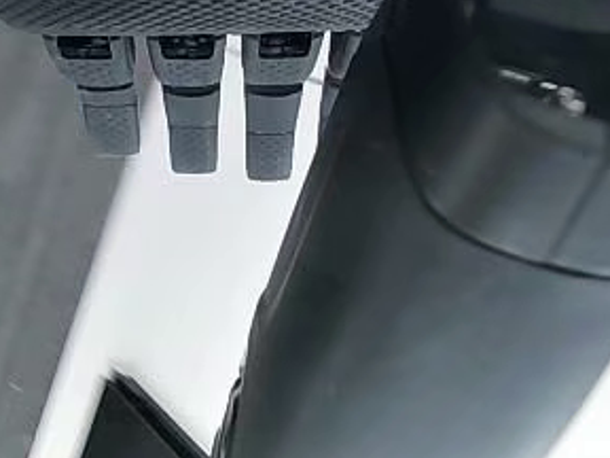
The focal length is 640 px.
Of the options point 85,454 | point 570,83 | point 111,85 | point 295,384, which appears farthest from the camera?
point 85,454

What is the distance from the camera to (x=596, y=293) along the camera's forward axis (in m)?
0.069

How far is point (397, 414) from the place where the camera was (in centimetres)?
7.8

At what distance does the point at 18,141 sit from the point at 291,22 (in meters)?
0.630

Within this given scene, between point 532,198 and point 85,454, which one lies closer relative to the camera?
point 532,198

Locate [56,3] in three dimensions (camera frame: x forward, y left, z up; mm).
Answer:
(88, 36, 33)

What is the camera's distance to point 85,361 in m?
0.824

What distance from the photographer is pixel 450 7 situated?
60mm

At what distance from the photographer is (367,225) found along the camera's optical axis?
6.7 cm

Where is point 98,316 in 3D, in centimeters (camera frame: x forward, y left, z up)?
(81.0, 26.4, -11.1)

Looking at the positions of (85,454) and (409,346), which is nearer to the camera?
(409,346)

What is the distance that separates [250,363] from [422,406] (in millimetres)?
26

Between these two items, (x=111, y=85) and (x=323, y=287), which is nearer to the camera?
(x=323, y=287)

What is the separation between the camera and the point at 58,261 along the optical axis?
30.34 inches

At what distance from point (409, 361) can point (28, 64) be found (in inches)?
25.27

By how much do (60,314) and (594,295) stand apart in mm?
832

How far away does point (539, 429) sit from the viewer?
0.079m

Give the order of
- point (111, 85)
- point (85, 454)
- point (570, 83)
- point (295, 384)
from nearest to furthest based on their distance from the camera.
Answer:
point (570, 83) < point (295, 384) < point (111, 85) < point (85, 454)

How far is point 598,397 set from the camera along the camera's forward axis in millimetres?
472

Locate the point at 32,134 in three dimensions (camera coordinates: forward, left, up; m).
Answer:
(0.658, 0.293, 0.101)

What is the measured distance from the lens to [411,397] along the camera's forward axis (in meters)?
0.075

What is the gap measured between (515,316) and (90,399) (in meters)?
0.826

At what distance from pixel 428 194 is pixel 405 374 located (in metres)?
0.022
